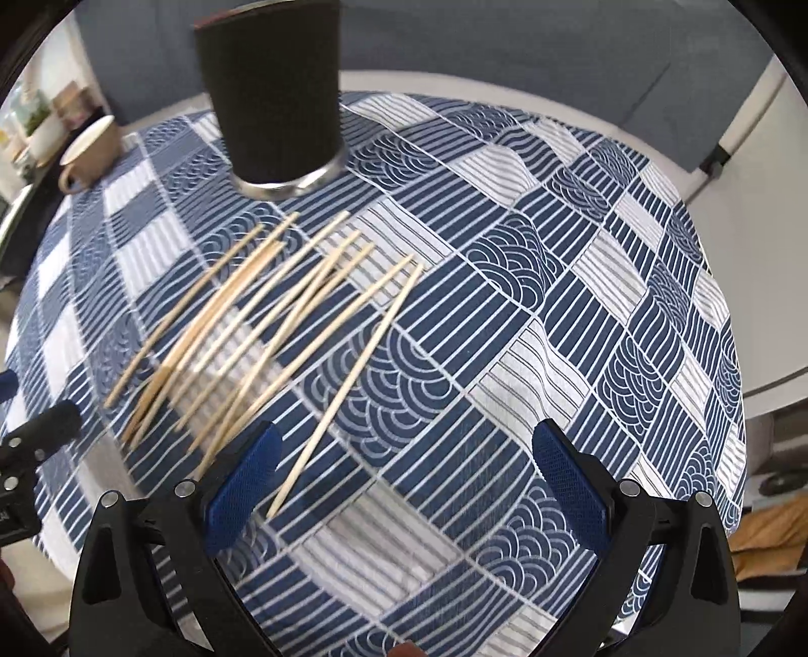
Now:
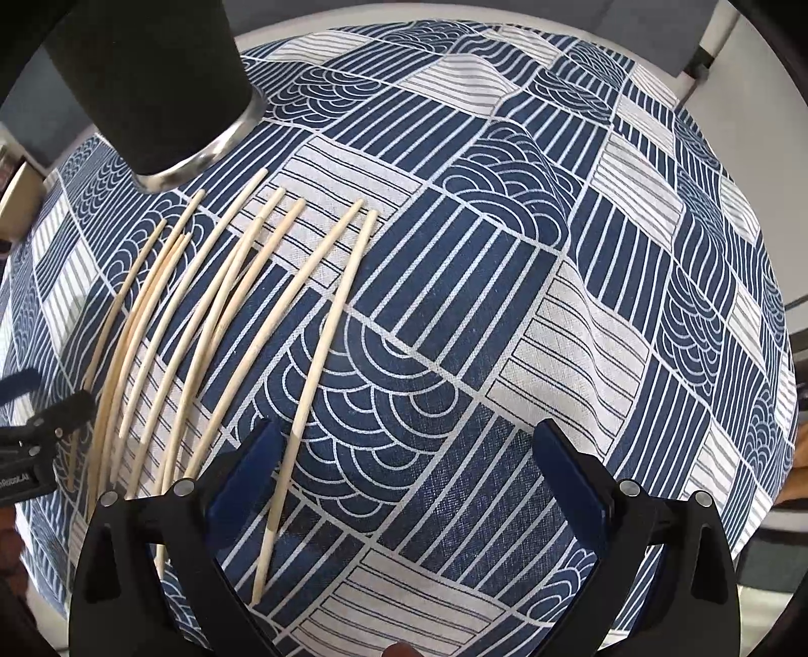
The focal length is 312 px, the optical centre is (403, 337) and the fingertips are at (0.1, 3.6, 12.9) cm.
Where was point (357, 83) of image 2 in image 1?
[420, 157]
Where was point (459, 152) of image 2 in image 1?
[482, 232]
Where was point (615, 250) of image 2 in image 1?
[577, 318]
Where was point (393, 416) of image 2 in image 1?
[408, 393]
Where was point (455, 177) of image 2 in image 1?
[476, 250]
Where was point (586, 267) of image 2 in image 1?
[551, 326]
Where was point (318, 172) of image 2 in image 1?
[385, 225]
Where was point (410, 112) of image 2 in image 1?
[455, 193]
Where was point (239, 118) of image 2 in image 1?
[329, 162]
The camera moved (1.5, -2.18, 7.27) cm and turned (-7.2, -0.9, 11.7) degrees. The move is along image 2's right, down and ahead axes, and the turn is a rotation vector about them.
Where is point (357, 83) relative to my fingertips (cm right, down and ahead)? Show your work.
In image 1: (420, 157)
Lens distortion: too large to triangulate
Estimated depth ≈ 16.6 cm
Right of the camera ≈ -3.2 cm
Down from the camera ≈ -18.1 cm
Offset = (right, down, depth) - fingertips = (-3.2, -18.1, 16.6) - (0.1, 3.6, 12.9) = (-3.3, -21.7, 3.7) cm
Between the fingers? no
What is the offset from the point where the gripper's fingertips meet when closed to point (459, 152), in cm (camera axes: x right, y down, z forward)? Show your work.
In image 1: (482, 232)
Lens distortion: too large to triangulate
Estimated depth ≈ 14.9 cm
Right of the camera ≈ 3.2 cm
Down from the camera ≈ -10.2 cm
Offset = (right, down, depth) - fingertips = (3.2, -10.2, 14.9) - (0.1, 3.6, 12.9) = (3.1, -13.8, 2.0) cm
Between the fingers? no
